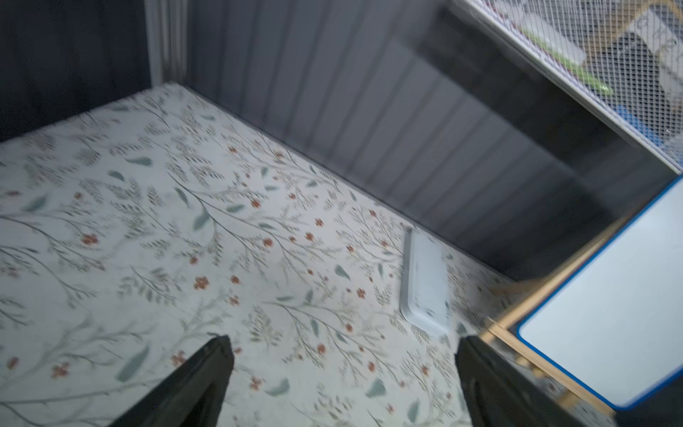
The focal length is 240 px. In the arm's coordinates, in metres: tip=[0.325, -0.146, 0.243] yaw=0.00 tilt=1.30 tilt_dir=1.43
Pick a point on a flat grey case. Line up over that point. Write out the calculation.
Flat grey case: at (425, 285)
Spot straight below the gripper: (240, 424)
Gap right in the image ~ 0.269 m
Gap up in the image ~ 0.193 m
Image right, in the arm's axes = (cos(yaw), sin(yaw)) = (cos(0.00), sin(0.00)) = (1.000, 0.000)
Image up, in the arm's axes = (-sin(yaw), cos(yaw)) = (0.000, 1.000)
Move = gap right * image right + gap up * image up = 0.269 * (1.000, 0.000) + 0.193 * (0.000, 1.000) = (0.269, 0.193) m
New position = tip + move = (0.325, -0.146) + (0.269, 0.193) = (0.594, 0.047) m
Length of the move = sqrt(0.269**2 + 0.193**2) = 0.331 m
Lined up before the move (within 0.02 m)? 0.331 >= 0.02, so no
